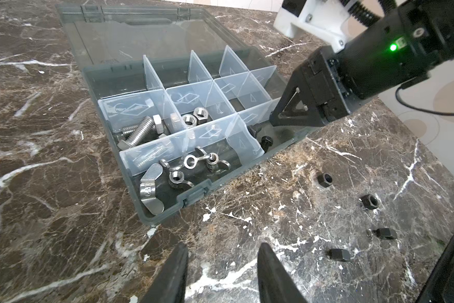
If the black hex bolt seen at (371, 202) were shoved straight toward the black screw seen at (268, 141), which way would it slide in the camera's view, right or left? Left.
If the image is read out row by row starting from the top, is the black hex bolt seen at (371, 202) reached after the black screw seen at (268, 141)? Yes.
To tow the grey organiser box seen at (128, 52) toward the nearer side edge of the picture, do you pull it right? No.
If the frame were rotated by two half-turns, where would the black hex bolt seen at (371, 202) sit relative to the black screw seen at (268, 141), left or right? Right.
